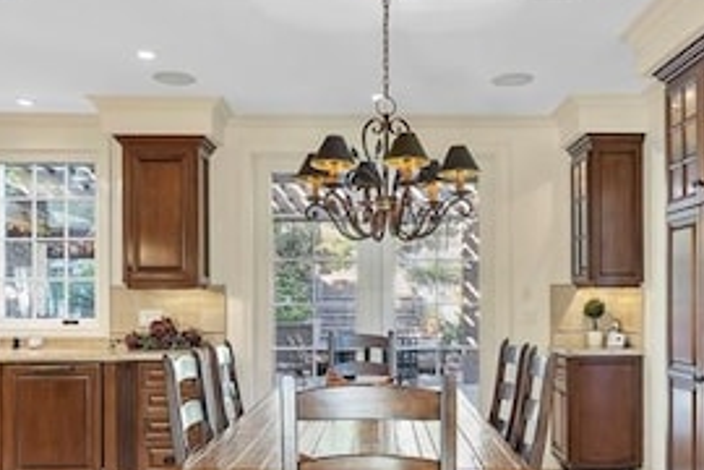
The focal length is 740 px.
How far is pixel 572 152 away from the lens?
5.85 m

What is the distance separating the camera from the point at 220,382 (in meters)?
3.18

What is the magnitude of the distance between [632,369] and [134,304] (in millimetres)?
3862

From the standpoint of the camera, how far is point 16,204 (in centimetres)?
627

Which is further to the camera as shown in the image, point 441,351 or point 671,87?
point 441,351

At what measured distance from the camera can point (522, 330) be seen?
5.89 m

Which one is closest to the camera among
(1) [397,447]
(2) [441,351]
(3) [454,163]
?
(1) [397,447]

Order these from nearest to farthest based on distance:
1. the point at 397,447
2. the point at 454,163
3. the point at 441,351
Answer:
the point at 397,447 → the point at 454,163 → the point at 441,351

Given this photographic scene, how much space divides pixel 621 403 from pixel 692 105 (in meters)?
2.40

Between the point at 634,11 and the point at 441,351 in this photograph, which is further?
the point at 441,351

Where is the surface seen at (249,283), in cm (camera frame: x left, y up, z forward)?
(81, -41, 599)

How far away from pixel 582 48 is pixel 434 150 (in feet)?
6.04

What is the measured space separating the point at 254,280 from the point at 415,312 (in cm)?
134

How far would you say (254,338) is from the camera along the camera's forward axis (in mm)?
5949

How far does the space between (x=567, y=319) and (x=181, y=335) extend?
3.03 metres

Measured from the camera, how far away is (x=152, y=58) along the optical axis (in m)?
4.84

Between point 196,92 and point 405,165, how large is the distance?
260 cm

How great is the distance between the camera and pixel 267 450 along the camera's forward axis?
233cm

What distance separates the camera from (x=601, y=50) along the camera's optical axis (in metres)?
4.53

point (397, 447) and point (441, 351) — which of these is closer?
point (397, 447)

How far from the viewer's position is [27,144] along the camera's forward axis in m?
6.25

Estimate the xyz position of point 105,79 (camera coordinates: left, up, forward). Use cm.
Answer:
(166, 102, 529)

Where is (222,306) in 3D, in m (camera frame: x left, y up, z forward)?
(1.02, -0.60, 5.99)
